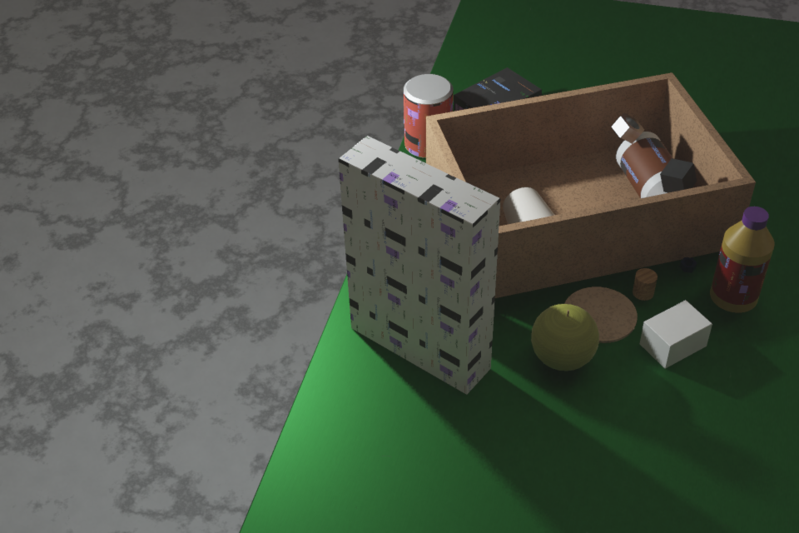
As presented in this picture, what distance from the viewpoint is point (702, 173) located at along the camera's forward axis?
5.205ft

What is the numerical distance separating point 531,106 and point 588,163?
0.146 meters

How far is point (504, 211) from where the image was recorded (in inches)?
61.00

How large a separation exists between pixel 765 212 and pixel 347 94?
213.1cm

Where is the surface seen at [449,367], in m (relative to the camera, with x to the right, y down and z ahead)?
(0.061, 0.124, 1.363)

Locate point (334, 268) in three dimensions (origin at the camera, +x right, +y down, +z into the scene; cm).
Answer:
(-16.5, 0.5, 283.9)

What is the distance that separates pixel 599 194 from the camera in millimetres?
1631

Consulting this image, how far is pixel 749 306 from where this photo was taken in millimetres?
1457

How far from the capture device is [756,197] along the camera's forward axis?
1623 mm

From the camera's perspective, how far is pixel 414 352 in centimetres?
139.4

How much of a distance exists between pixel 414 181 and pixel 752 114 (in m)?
0.782

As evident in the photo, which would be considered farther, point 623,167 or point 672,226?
point 623,167

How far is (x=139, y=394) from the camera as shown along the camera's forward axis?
2.560 metres

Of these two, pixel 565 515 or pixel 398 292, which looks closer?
pixel 565 515

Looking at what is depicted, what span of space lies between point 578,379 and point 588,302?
130 millimetres

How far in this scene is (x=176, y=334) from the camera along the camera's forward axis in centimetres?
269.0

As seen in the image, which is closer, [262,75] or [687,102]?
[687,102]
